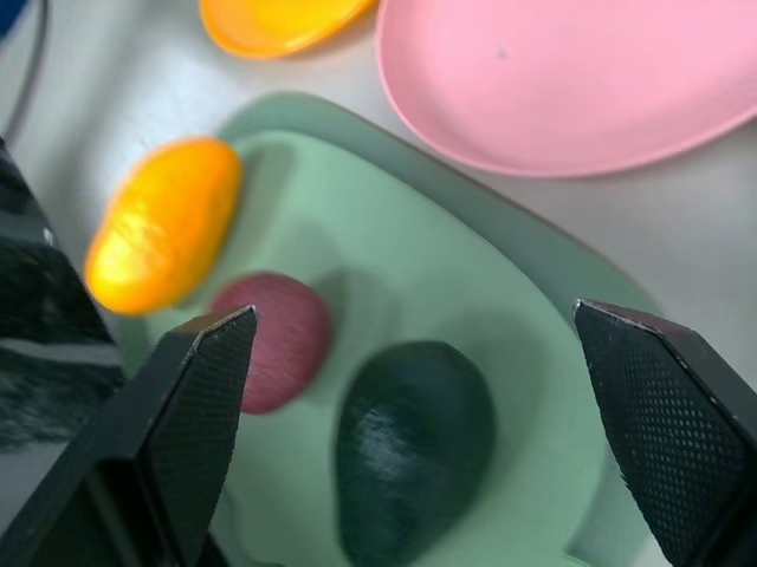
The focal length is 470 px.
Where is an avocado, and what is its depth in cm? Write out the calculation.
Pixel: (415, 444)
Opposite edges: (336, 454), (491, 454)
Span in pixels = 491 - 336 = 155 px
Actual span: about 5.3 cm
Depth = focal length * actual span / span in pixels = 470 * 5.3 / 155 = 16.1 cm
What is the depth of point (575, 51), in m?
0.211
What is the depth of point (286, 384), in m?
0.195
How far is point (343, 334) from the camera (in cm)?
23.2
